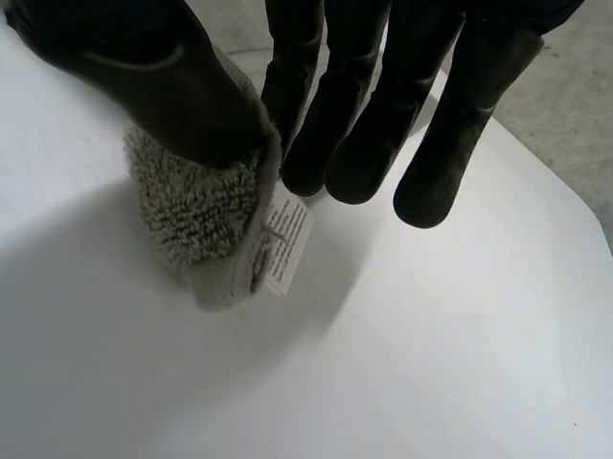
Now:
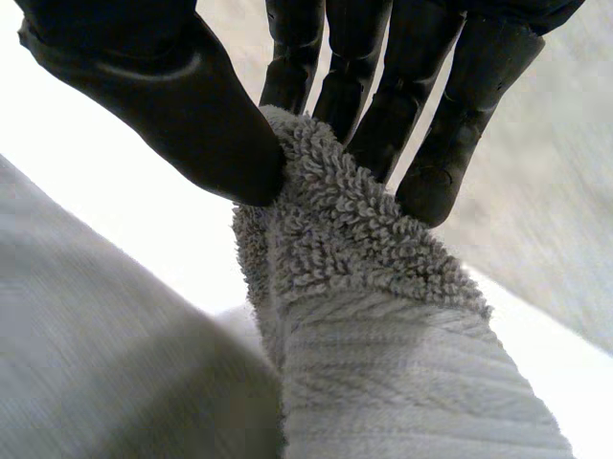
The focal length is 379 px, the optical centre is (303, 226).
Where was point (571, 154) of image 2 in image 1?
out of view
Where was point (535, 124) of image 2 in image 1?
out of view
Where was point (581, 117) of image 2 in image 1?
out of view
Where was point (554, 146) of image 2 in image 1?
out of view
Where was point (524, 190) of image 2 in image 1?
out of view
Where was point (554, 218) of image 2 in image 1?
out of view
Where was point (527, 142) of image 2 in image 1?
out of view
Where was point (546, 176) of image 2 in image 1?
out of view
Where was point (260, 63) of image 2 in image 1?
out of view
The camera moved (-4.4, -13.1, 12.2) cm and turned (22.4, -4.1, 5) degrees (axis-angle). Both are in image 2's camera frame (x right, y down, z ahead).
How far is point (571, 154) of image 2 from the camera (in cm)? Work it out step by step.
Same point in image 1: out of view, so can't triangulate
Depth by eye ≈ 44.8 cm
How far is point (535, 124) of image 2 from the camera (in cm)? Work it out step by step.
Same point in image 1: out of view, so can't triangulate
Depth by eye ≈ 45.9 cm
